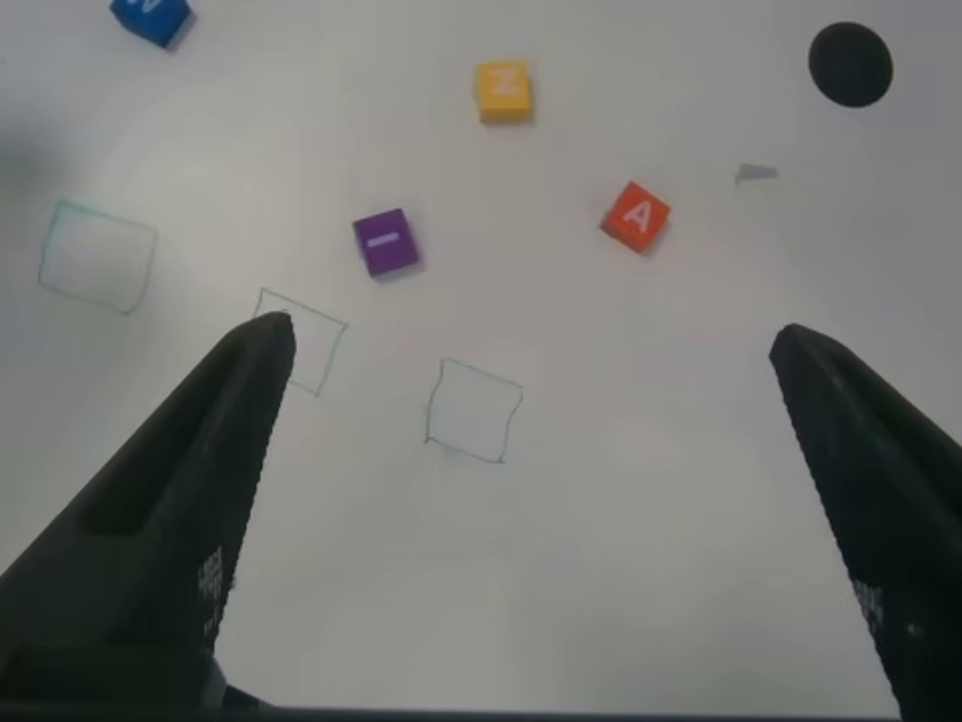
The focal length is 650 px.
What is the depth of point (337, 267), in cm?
37.8
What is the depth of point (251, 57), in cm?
38.3
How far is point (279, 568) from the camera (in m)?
0.36
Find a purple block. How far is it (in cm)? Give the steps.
Pixel: (387, 241)
Edges: (377, 216), (395, 269)
Apparent span = √((395 − 377)² + (269 − 216)²) = 56 px
Physical span ≈ 3.2 cm
Distance from the camera = focal length × physical span / apparent span = 650 × 3.2 / 56 = 37.1 cm
